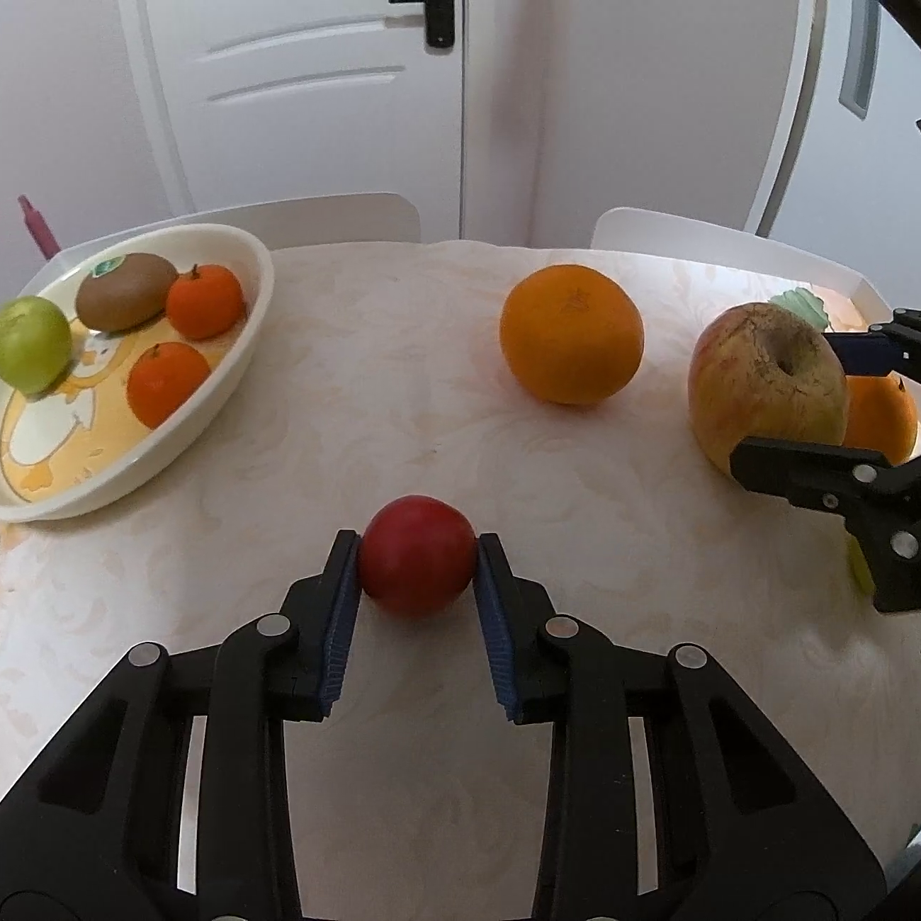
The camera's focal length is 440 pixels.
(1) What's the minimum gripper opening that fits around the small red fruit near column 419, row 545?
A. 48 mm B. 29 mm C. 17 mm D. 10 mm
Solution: B
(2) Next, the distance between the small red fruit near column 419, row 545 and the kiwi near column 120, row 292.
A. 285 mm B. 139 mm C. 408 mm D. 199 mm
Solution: D
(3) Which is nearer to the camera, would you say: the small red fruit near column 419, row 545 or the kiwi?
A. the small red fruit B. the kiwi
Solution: A
